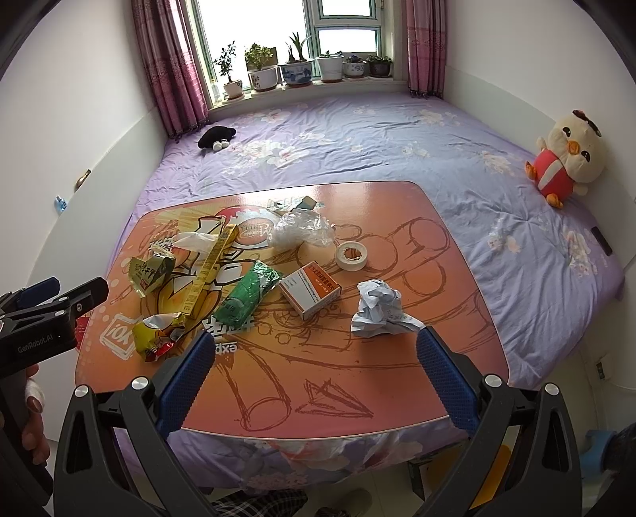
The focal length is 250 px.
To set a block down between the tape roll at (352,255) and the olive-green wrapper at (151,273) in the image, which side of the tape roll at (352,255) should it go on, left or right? left
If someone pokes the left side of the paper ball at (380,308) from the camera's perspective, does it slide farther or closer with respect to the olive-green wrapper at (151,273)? farther
